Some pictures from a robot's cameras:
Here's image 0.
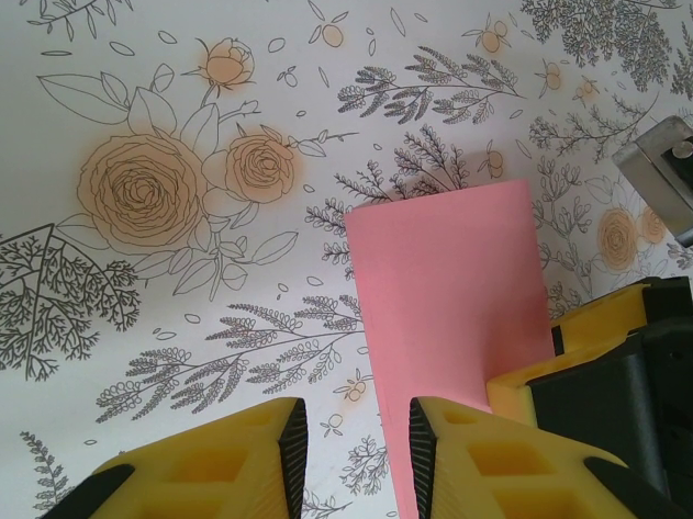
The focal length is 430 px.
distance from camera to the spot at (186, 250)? Roughly 15.1 cm
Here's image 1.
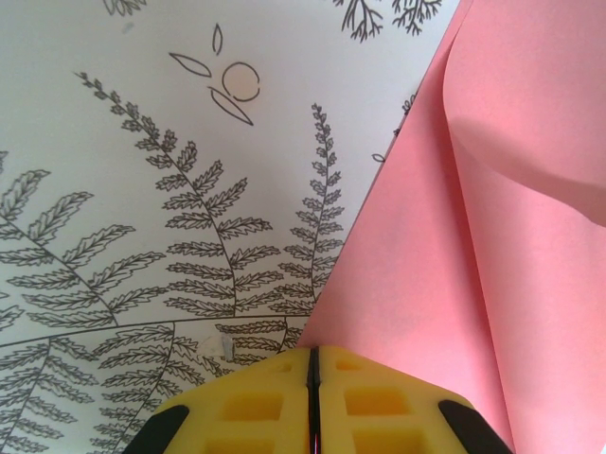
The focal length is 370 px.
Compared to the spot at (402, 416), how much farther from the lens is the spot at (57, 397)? Roughly 2.1 cm
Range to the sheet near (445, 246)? Roughly 9.1 cm
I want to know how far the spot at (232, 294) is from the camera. Roughly 8.3 cm
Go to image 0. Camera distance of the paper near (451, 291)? Roughly 18.4 cm
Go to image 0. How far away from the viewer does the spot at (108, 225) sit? Roughly 14.1 cm
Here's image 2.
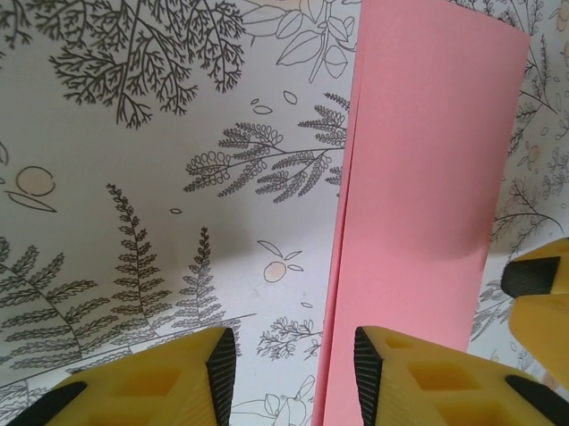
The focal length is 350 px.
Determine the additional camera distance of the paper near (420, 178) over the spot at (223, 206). Roughly 3.9 cm
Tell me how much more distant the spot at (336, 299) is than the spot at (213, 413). Roughly 6.8 cm
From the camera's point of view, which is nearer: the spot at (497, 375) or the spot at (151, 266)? The spot at (497, 375)
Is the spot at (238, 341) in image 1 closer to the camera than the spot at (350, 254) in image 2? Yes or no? Yes
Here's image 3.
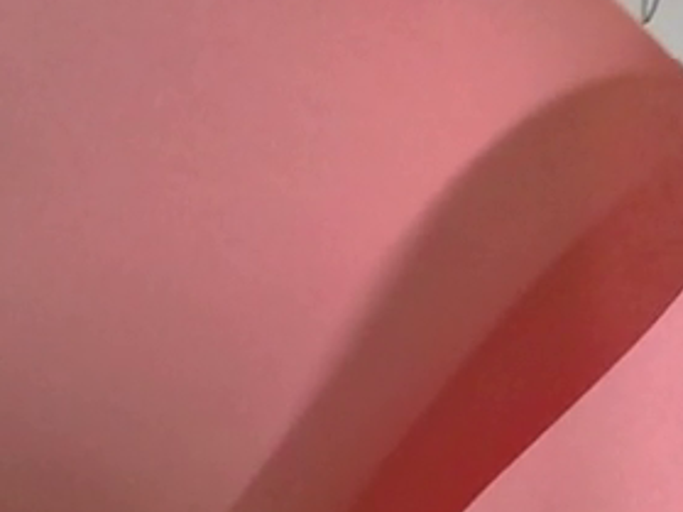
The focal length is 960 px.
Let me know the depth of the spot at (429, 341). Roughly 11.2 cm
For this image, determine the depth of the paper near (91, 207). Roughly 9.9 cm
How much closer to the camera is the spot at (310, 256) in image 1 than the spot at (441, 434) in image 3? 2.7 cm
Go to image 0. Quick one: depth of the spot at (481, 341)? Roughly 18.7 cm
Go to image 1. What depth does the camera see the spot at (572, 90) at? Roughly 9.0 cm
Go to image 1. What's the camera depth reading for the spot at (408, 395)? Roughly 6.5 cm
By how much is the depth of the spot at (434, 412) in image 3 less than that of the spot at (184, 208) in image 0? 3.9 cm
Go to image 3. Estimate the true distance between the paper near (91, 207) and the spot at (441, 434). Roughly 4.7 cm
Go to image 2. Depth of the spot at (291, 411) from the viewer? Roughly 14.2 cm
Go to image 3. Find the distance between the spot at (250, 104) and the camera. Roughly 10.6 cm
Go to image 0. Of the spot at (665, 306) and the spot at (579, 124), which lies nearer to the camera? The spot at (665, 306)
